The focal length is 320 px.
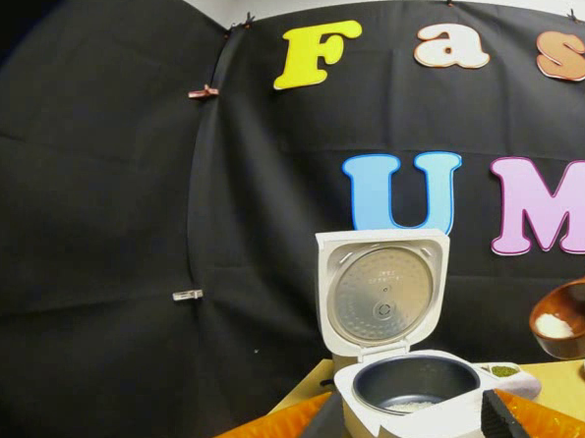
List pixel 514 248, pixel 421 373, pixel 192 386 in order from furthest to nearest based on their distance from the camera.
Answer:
pixel 192 386 → pixel 514 248 → pixel 421 373

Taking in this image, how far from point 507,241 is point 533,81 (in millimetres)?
604

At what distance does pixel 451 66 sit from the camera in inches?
31.58

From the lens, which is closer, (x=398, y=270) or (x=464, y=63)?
(x=398, y=270)

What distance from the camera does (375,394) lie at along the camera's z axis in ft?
1.498

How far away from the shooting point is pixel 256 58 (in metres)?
1.065

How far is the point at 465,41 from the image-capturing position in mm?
787

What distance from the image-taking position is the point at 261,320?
962 mm

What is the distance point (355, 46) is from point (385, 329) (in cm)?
100.4

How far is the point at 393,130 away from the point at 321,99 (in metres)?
0.269

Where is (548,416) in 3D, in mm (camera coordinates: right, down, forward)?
(91, 89, 67)

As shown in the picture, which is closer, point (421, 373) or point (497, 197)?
point (421, 373)

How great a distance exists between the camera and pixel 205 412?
2.873 ft

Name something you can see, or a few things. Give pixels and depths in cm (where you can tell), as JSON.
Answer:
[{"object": "rice cooker", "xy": [423, 427], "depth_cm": 24.4}, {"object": "wooden spoon", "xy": [573, 320]}]

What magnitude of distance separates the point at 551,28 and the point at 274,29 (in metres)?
1.040

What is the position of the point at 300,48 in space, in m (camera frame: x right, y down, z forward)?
(-0.032, -0.694, 0.995)

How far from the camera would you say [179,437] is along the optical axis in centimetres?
73.3

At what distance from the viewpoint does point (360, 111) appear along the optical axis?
90.4cm
